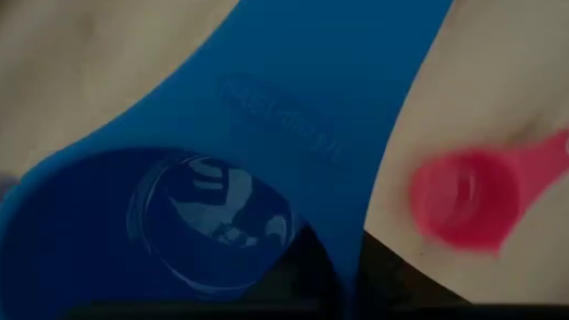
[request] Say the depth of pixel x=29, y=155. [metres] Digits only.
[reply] 0.284
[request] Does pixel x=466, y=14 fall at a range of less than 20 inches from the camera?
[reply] Yes.
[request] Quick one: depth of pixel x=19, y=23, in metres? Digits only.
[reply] 0.280
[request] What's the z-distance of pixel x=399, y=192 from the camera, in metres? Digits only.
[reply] 0.289
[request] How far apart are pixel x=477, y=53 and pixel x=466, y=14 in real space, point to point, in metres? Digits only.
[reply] 0.033
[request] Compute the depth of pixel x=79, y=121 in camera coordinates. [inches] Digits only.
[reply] 11.2
